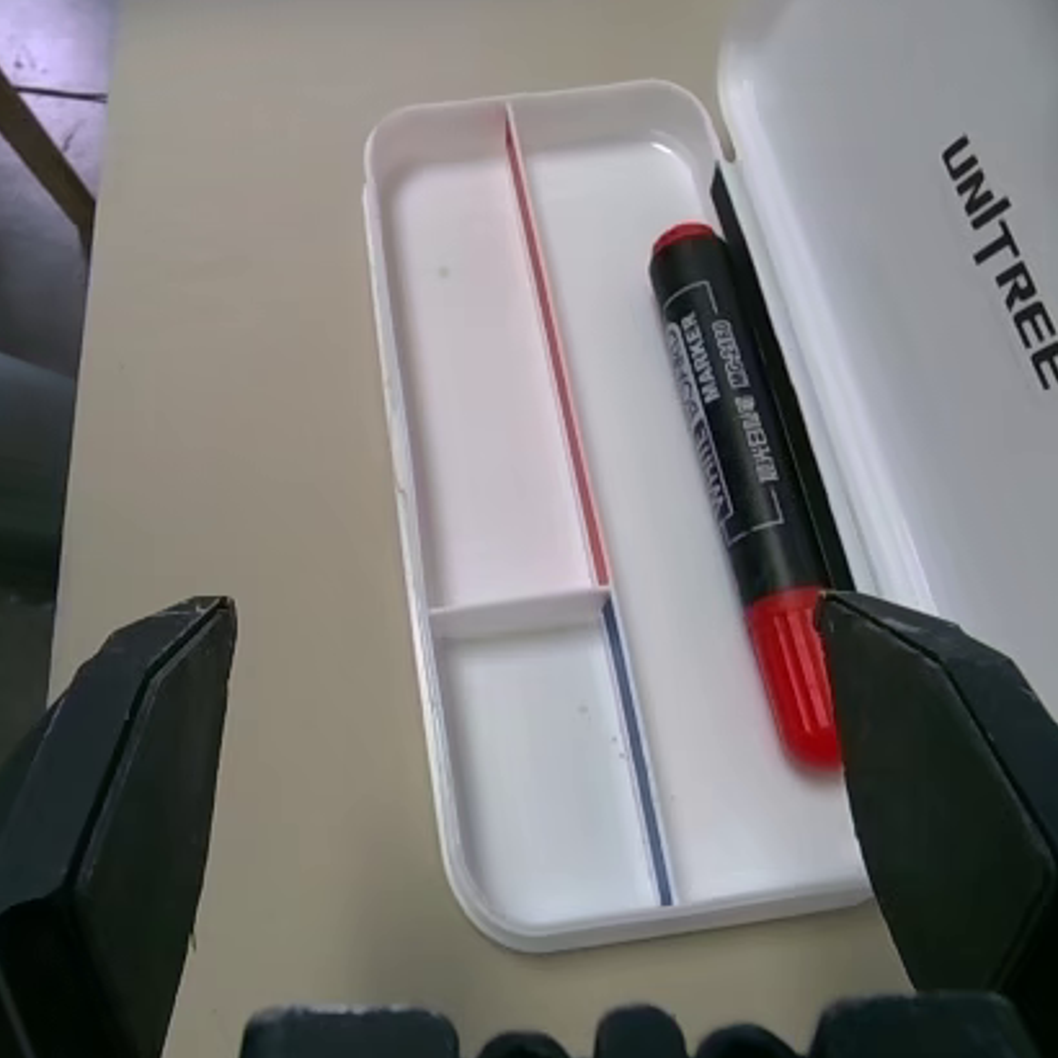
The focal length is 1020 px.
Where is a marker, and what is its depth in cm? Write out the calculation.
Pixel: (731, 409)
Opposite edges: (714, 509), (798, 484)
Span in the image = √((798 - 714)² + (509 - 484)²) = 88 px
Physical span ≈ 1.7 cm
Distance from the camera = focal length · physical span / span in the image = 1020 · 1.7 / 88 = 19.7 cm
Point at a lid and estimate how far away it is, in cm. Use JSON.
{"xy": [1018, 220], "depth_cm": 17.4}
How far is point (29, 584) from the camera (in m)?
0.469
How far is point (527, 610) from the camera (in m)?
0.205
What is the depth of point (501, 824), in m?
0.193
